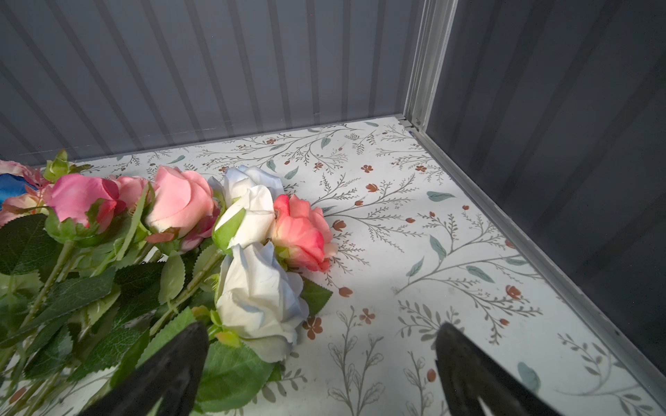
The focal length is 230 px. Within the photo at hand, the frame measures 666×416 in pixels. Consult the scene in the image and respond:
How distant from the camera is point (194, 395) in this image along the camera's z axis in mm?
82

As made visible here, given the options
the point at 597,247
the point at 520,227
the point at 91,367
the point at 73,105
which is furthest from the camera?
the point at 73,105

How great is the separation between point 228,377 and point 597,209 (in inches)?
13.56

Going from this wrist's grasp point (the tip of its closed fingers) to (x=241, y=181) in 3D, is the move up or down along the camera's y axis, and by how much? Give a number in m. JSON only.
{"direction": "up", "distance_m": 0.070}

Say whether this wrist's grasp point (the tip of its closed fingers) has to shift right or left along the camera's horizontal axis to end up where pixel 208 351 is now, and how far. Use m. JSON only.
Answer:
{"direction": "left", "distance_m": 0.074}

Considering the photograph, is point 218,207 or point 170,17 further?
point 170,17

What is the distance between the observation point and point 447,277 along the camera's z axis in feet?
0.700

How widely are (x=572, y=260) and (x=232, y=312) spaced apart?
0.340 meters

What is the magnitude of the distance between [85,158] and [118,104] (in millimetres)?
136

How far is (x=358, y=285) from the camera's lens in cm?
21.3

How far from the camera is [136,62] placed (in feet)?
1.175

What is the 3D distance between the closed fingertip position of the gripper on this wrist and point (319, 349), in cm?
10.2

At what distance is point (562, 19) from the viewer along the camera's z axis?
0.733 ft

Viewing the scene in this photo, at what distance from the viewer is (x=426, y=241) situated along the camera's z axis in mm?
243

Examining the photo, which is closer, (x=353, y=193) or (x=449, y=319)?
(x=449, y=319)

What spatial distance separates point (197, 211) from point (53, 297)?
0.123 metres

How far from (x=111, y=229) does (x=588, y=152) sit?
466 millimetres

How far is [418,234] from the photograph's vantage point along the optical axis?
0.250 m

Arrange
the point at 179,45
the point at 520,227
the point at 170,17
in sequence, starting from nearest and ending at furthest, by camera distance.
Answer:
the point at 520,227, the point at 170,17, the point at 179,45

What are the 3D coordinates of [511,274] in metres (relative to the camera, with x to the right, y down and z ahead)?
(0.174, 0.062, 0.212)

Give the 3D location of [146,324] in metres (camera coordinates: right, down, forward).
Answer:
(-0.136, 0.089, 0.182)

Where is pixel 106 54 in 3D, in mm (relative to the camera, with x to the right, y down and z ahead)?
(-318, -207, 345)

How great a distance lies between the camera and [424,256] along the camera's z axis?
231mm

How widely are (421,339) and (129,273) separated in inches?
8.92

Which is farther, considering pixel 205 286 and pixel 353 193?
pixel 353 193

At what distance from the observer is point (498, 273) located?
21.4cm

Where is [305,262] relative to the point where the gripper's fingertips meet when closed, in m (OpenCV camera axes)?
(-0.012, -0.004, 0.100)
